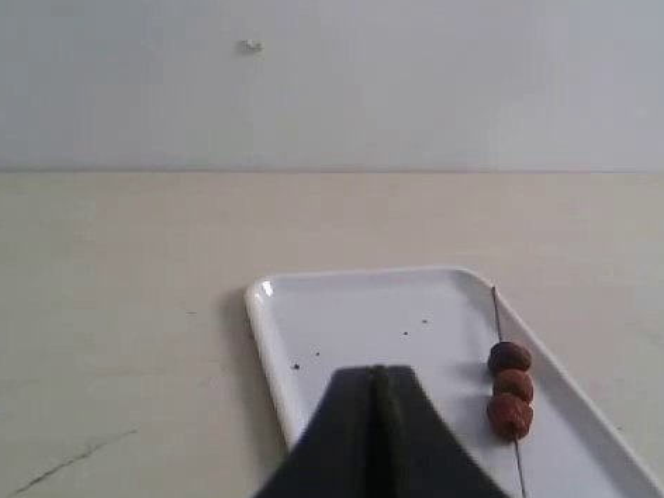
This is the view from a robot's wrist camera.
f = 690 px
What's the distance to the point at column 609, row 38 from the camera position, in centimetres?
Roughly 72.9 centimetres.
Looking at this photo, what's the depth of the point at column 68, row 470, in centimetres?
Depth: 35.1 centimetres.
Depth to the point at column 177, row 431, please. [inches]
15.0 inches, roughly.
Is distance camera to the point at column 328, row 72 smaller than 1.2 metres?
yes
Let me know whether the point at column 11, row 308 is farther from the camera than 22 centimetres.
yes
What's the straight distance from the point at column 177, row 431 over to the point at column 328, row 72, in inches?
Roughly 15.6 inches.
